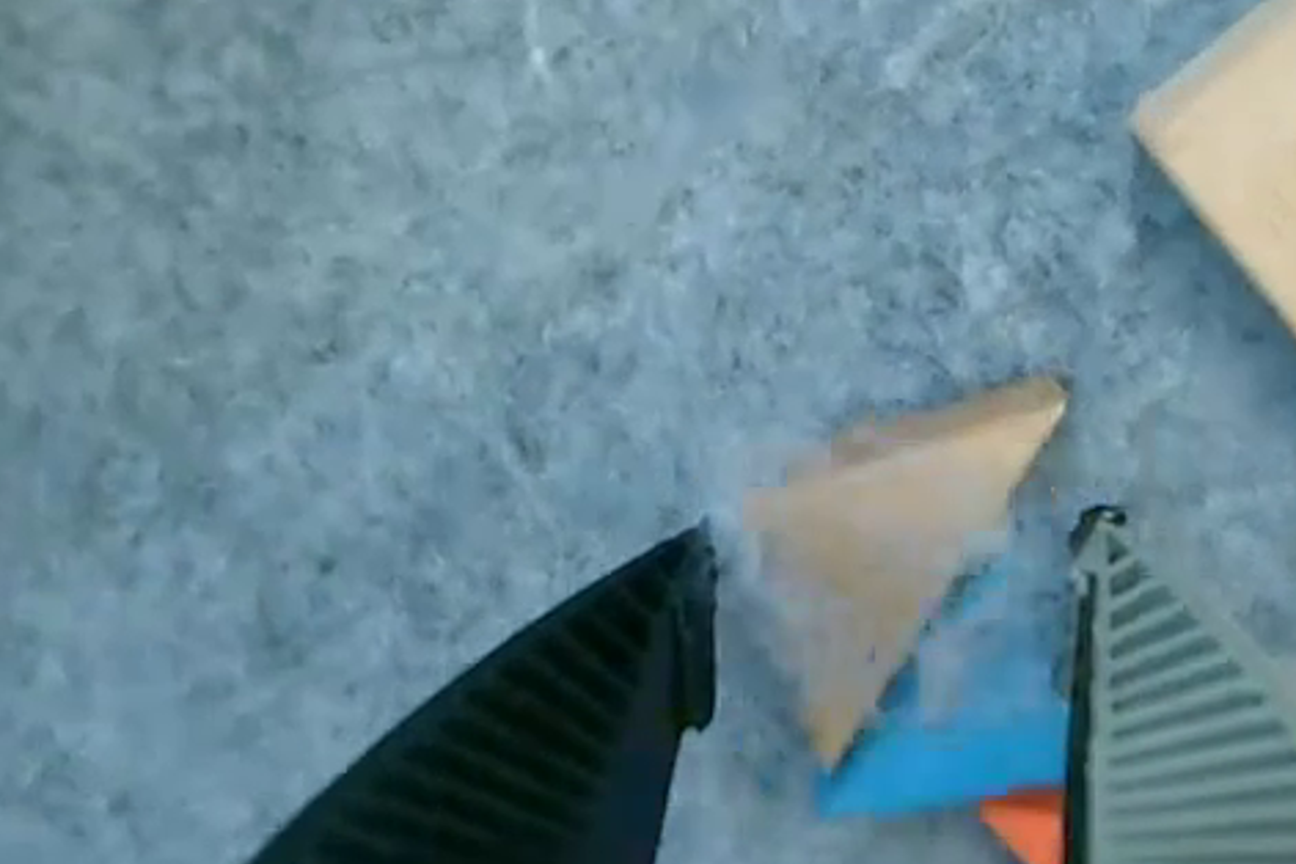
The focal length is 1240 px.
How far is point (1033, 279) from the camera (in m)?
0.121
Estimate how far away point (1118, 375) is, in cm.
12.5
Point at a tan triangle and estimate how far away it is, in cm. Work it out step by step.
Pixel: (876, 526)
Opposite edges: (799, 471), (952, 579)
Apparent size = sqrt((952 - 799)^2 + (579 - 471)^2) = 187 px
Actual size ≈ 1.9 cm
Depth = focal length * actual size / apparent size = 1240 * 1.9 / 187 = 12.6 cm
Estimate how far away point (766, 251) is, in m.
0.120
